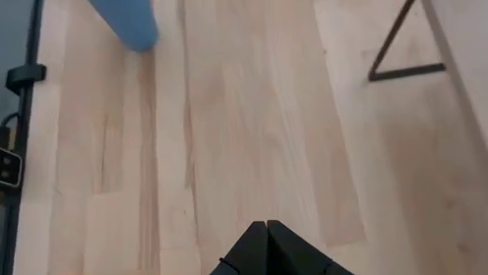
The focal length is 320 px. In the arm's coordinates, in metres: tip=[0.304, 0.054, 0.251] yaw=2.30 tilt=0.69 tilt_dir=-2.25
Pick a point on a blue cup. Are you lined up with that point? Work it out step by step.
Blue cup: at (126, 14)
Spot straight below the gripper: (274, 267)
Offset right in the picture ≈ -0.168 m
Offset up in the picture ≈ 0.297 m
Picture right, in the arm's axes = (cos(yaw), sin(yaw)) = (cos(2.30), sin(2.30)) = (-0.666, 0.746)
Picture up, in the arm's axes = (-sin(yaw), cos(yaw)) = (-0.746, -0.666)
Move = offset right · picture right + offset up · picture up = -0.168 · (-0.666, 0.746) + 0.297 · (-0.746, -0.666) = (-0.110, -0.323) m
New position = tip + move = (0.304, 0.054) + (-0.110, -0.323) = (0.194, -0.269) m
Length of the move = √((-0.110)² + (-0.323)²) = 0.341 m
Lined up (within 0.02 m)? 0.341 ≥ 0.02, so no
